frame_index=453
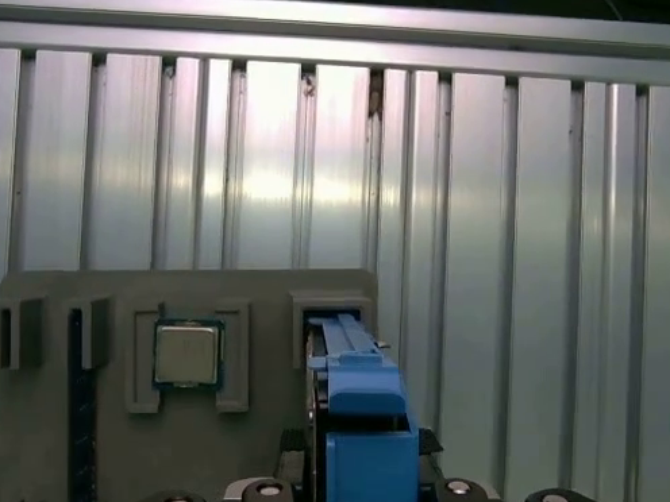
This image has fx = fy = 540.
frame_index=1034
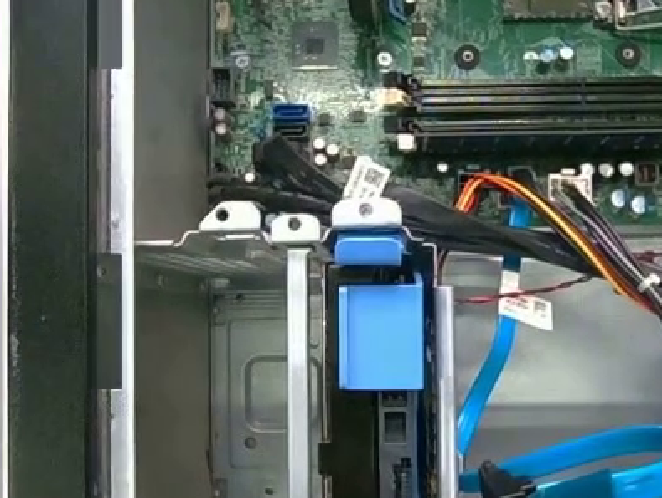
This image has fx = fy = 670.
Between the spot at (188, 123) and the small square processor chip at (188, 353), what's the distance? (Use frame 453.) Approx. 12.9 centimeters.
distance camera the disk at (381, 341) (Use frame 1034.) Approx. 16.3 centimeters.
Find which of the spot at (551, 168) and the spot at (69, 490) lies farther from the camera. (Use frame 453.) The spot at (551, 168).
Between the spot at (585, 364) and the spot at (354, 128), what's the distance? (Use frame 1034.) Approx. 15.8 centimeters.
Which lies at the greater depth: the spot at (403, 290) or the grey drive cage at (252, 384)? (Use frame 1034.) The grey drive cage at (252, 384).
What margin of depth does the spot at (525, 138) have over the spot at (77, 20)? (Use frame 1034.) Approx. 11.8 centimeters.
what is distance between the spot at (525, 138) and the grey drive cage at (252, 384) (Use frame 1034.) Approx. 17.0 centimeters.
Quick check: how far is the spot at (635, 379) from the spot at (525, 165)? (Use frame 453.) Approx. 14.3 centimeters.
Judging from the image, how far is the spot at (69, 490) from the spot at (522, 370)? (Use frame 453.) Approx. 25.2 centimeters.
